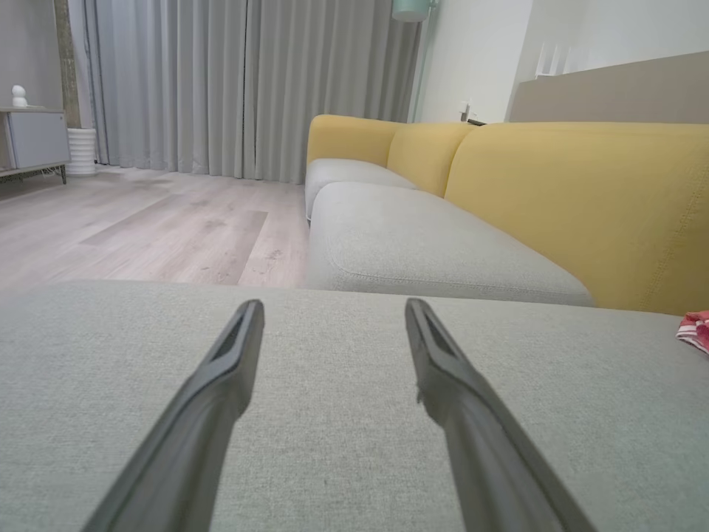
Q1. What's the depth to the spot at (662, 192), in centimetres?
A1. 70.2 centimetres.

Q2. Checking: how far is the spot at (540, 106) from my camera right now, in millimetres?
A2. 1594 millimetres.

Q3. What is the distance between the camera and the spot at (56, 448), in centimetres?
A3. 19.6 centimetres.

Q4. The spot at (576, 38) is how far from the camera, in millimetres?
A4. 1750 millimetres.

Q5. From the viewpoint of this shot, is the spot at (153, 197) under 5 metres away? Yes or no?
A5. Yes.

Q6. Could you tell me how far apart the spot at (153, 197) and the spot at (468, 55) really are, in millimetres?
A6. 2224 millimetres.

